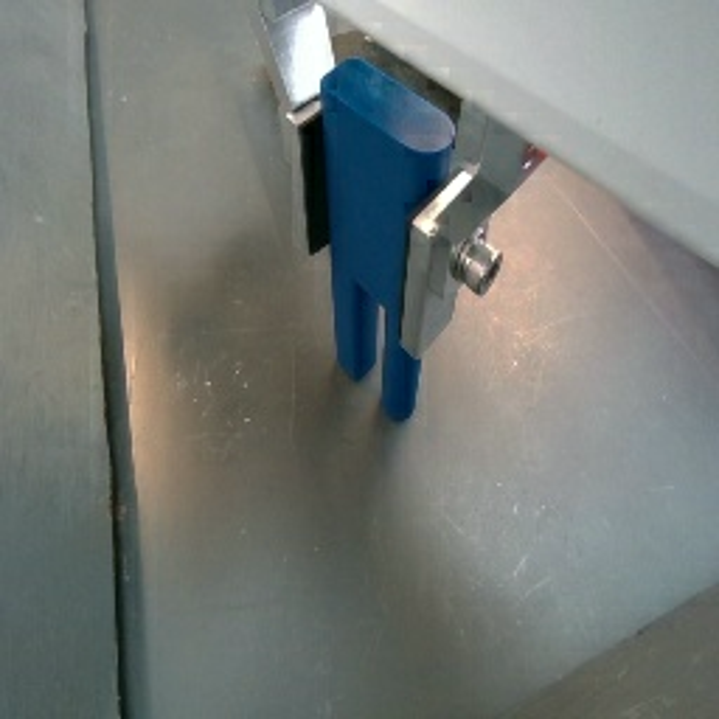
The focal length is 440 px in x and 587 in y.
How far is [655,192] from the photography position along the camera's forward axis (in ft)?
0.211

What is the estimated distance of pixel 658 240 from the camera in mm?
230

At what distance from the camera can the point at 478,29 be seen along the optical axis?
77 millimetres

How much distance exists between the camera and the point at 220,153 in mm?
273

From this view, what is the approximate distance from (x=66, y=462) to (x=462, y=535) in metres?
0.148

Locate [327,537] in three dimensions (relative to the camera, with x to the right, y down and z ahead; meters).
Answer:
(-0.009, 0.051, 0.165)

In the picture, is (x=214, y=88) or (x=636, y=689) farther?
(x=214, y=88)

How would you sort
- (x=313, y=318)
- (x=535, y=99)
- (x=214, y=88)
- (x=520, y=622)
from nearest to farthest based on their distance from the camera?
(x=535, y=99), (x=520, y=622), (x=313, y=318), (x=214, y=88)

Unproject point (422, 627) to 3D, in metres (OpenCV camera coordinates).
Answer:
(0.025, 0.070, 0.151)

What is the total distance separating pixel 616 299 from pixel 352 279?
0.471ft

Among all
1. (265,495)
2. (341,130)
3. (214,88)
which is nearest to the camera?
(341,130)

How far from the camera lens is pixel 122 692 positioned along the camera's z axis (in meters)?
0.144

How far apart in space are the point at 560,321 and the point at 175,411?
0.591 ft

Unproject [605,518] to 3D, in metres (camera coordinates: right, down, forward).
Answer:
(0.097, 0.045, 0.165)

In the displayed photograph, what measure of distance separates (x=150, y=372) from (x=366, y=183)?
0.430 ft

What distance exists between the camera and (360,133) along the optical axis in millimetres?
116

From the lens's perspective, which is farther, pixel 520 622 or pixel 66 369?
pixel 66 369

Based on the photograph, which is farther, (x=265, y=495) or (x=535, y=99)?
(x=265, y=495)

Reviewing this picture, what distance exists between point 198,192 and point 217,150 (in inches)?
1.23

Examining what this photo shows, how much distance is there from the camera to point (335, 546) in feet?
0.537

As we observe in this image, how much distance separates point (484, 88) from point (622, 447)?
14.7cm

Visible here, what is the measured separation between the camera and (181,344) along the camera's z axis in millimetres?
208

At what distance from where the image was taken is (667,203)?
6.4 centimetres
